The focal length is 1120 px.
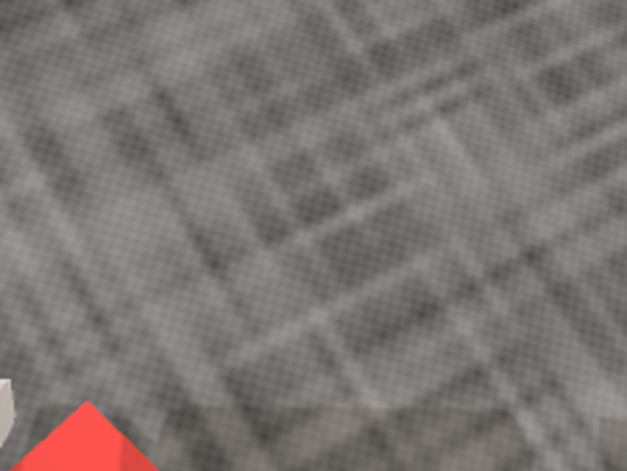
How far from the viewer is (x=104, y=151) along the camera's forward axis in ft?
0.666

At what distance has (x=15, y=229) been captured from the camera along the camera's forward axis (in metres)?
0.193

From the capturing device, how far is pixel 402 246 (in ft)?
0.674

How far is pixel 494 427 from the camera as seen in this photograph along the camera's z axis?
193 mm

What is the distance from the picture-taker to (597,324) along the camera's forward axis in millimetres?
206

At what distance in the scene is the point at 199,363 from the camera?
0.188 m
